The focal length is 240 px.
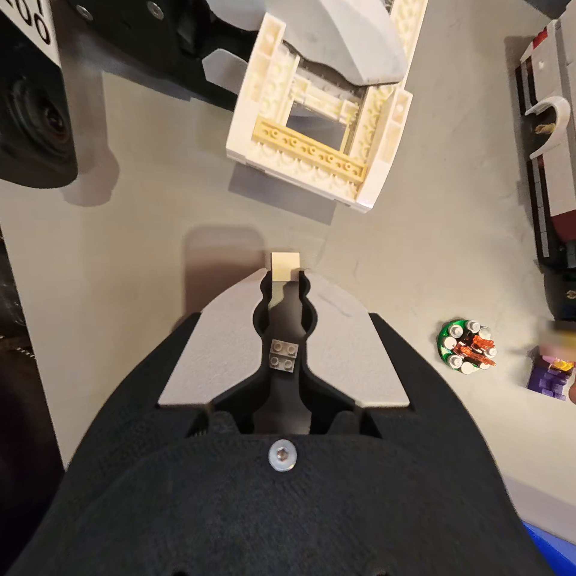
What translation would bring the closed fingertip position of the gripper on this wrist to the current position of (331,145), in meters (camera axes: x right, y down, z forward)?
(0.028, -0.082, 0.010)

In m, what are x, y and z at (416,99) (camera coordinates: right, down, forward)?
(0.084, -0.124, 0.158)

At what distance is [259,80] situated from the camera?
0.087m

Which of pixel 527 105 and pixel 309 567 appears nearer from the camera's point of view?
pixel 309 567

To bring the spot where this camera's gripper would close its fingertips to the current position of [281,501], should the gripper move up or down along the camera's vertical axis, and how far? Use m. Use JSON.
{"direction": "down", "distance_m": 0.047}

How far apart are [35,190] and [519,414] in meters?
0.324

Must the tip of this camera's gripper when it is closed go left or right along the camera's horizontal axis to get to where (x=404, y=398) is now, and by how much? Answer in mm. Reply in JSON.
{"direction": "right", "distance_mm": 32}

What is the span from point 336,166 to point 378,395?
0.289 ft

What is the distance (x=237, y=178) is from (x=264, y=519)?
15.5cm

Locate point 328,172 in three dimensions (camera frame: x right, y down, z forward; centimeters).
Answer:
(1.7, -4.9, 10.2)

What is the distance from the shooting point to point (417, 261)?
154mm

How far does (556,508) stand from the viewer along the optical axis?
0.490 ft

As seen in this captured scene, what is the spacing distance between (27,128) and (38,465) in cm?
17.1

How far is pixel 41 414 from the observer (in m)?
0.140

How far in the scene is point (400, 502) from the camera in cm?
4.3

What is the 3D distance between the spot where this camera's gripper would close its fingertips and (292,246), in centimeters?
1.8

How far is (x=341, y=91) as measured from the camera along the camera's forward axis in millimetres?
111

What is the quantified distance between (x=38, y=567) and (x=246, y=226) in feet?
0.454

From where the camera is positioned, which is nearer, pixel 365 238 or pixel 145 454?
pixel 145 454

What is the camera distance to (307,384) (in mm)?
71

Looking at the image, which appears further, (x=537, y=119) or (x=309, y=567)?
(x=537, y=119)

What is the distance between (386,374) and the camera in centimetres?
7.1

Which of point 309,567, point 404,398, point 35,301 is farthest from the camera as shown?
point 35,301

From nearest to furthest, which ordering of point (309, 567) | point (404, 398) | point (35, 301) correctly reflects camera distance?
point (309, 567), point (404, 398), point (35, 301)

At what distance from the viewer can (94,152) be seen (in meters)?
0.145

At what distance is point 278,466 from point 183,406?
2.9cm

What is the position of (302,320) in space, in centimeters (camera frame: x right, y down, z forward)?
(0.7, 1.5, 11.0)
